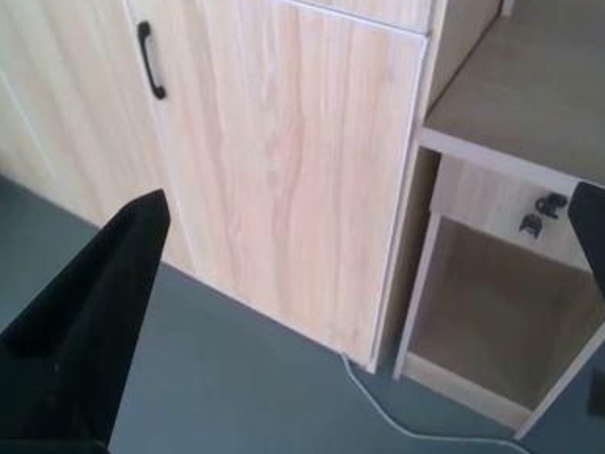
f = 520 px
(1) With the surface at column 462, row 195 as zero, what's the depth of the surface at column 374, row 380?
Solution: 18.0in, approximately.
(2) From the surface at column 374, row 380, how far is the surface at column 395, row 300?
Solution: My estimate is 10.9in.
(3) How far is the surface at column 462, row 195 away from the surface at column 8, row 128?
Solution: Around 44.8in, point to point.
(4) Length of the straight line joining the surface at column 197, row 450 and the surface at column 495, row 406?
Solution: roughly 23.7in
(5) Does the surface at column 197, row 450 lie beyond 85in of the camera?
Solution: No.
(6) Which one's nearer, the surface at column 495, row 406 or the surface at column 51, row 236?
Solution: The surface at column 495, row 406 is the nearer one.
(7) Is the surface at column 8, row 128 at a shallower depth than the surface at column 395, row 300?
Solution: No.
